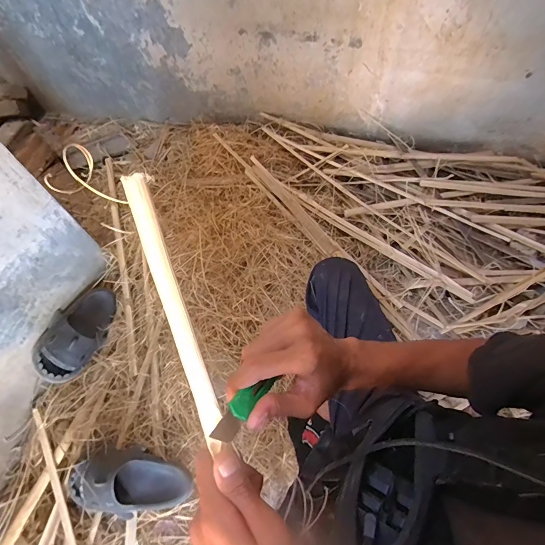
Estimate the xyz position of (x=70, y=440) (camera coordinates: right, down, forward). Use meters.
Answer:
(-0.511, 0.426, 0.876)

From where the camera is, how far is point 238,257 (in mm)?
1053

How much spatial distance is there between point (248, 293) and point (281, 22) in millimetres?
797

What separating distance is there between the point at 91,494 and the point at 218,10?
1.331m

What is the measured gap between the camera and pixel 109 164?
1319 millimetres

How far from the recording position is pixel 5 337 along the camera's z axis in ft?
2.695

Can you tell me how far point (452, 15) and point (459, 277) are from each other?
69.8cm

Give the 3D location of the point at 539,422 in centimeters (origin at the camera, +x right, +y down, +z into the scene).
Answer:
(20.6, 11.6, 26.8)

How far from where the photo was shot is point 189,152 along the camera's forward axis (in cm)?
129.7

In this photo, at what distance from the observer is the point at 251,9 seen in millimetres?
1006

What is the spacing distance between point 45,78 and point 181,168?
0.734 m

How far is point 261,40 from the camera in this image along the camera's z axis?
106.4 cm

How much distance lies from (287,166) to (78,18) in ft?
2.835

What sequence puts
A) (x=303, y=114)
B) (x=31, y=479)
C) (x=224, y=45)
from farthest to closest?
1. (x=303, y=114)
2. (x=224, y=45)
3. (x=31, y=479)

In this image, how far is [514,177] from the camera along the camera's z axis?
114.5 cm

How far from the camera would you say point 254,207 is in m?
1.128

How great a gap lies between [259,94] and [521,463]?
1.268m

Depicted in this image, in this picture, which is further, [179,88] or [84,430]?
[179,88]

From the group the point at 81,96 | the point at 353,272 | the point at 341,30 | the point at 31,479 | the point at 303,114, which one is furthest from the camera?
the point at 81,96

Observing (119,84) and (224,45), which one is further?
(119,84)

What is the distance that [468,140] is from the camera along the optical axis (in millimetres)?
1206

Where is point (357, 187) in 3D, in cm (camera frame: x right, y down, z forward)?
(28.4, -28.2, 115.8)

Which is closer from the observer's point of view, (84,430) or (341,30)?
(84,430)
